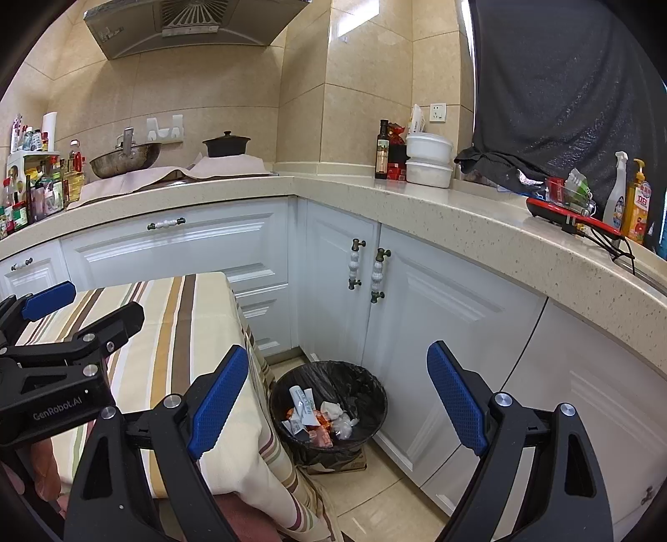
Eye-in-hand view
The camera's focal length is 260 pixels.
depth at the surface at (420, 212) (metres): 0.369
measured depth of the surface at (319, 480) (metres): 0.611
depth to the bin at pixel (328, 400) (metres): 0.605
the surface at (448, 133) vs the surface at (290, 157) nearer: surface at (448, 133)
distance camera to the surface at (178, 289) (metres): 0.502
distance between the surface at (319, 480) and the surface at (178, 289) (metres): 0.679
